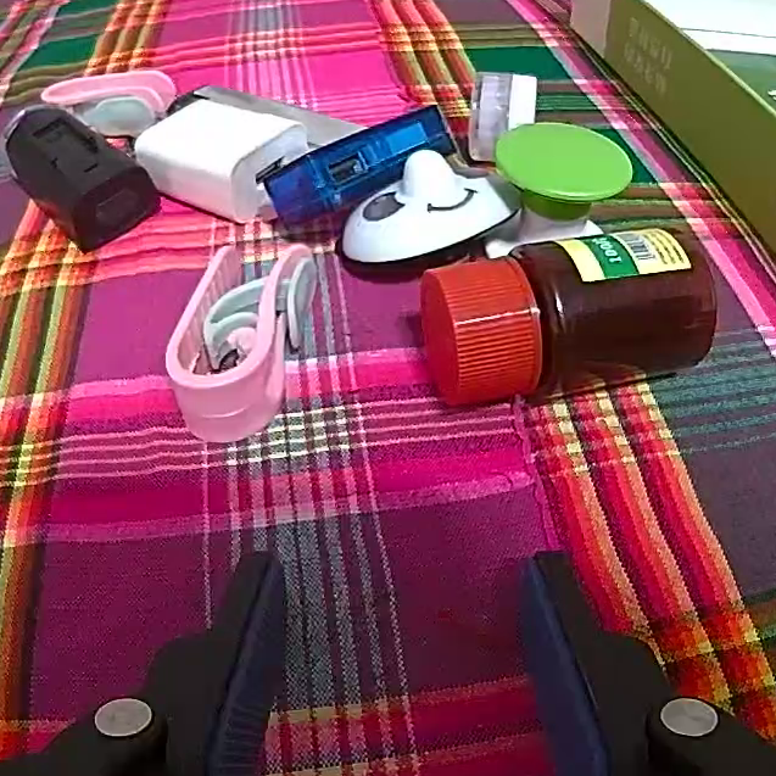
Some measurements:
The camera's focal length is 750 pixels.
Scanning this photo from top to bottom, which of the pink clip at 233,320 or the white charger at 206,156 do you reach last? -> The pink clip
If the picture were flipped upside down, would the pink clip be above the white charger? -> Yes
Sweeping the red ribbed cap at 476,310 closer to the white charger: fingers go on which side of the red ribbed cap at 476,310, right or left, in the camera view? -> Right
Does nudging the red ribbed cap at 476,310 toward the right edge of the picture mean closing in on the pink clip sideways? -> No
Suppose the white charger gets carried past the red-capped jar to its far side. Would it go right or left across the image? -> Right
If this photo were flipped left-to-right, would the pink clip appear to the right or left of the red-capped jar? -> Right
